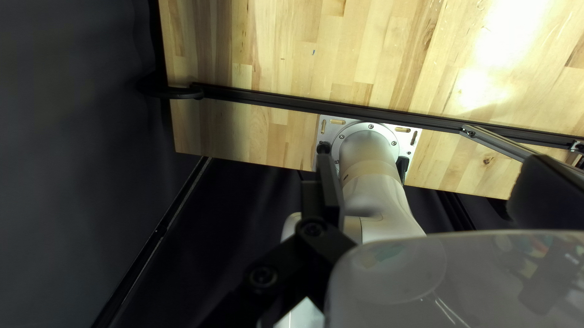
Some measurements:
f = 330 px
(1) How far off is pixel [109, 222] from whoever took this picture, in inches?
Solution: 23.6 inches
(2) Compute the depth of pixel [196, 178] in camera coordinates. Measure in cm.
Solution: 92.4 centimeters
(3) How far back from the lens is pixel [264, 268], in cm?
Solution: 9.4 centimeters
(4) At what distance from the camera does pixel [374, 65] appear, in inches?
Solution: 21.1 inches
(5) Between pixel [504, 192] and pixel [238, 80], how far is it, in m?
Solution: 0.564 meters
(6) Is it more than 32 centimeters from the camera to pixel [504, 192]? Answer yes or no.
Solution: yes
